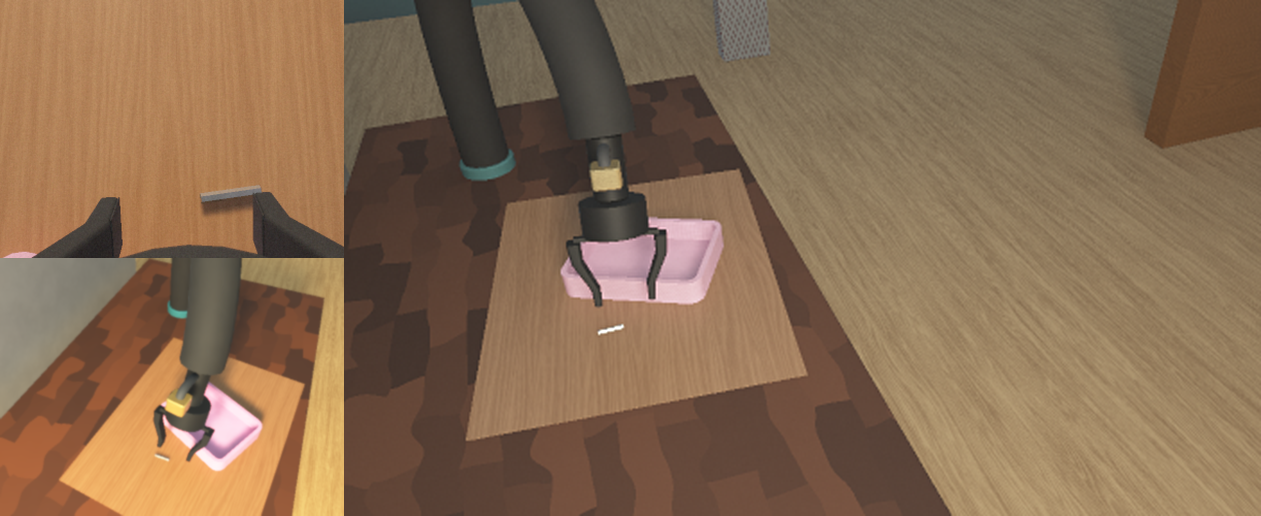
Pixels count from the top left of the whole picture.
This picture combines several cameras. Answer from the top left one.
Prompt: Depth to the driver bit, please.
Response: 208 millimetres.

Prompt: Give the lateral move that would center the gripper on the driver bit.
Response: 22 millimetres right.

